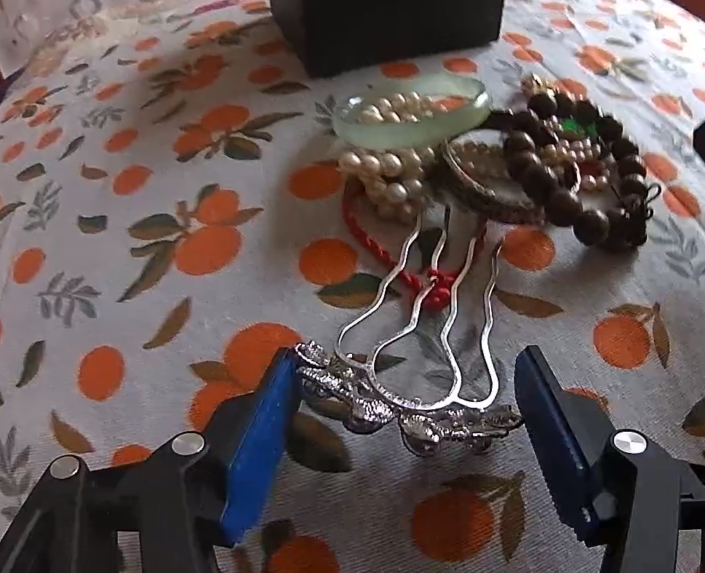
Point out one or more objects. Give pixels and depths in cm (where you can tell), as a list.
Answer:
- black box [388,1]: 20.3 cm
- bed [666,375]: 12.0 cm
- jade bangle [412,111]
- dark wooden bead bracelet [584,177]

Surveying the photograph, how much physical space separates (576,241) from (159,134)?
209 millimetres

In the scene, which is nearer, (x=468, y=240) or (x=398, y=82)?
(x=468, y=240)

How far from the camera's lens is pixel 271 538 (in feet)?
0.353

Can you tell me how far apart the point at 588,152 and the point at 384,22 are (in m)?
0.130

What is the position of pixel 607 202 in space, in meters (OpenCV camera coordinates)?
(0.107, -0.034, 0.164)

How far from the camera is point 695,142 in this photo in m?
0.111

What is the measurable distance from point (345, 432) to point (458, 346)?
4.4cm

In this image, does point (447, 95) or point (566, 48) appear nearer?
point (447, 95)

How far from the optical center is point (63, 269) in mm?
167

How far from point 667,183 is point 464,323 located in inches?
5.06

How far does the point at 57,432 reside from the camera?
0.126 metres

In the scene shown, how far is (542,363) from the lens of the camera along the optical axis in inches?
3.89

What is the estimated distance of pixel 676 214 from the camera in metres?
0.157

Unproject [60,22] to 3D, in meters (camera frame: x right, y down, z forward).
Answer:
(-1.413, -1.145, 1.478)

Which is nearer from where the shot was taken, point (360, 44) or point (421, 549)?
point (421, 549)

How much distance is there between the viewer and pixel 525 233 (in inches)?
6.24

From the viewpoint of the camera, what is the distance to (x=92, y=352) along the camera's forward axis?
0.143 m
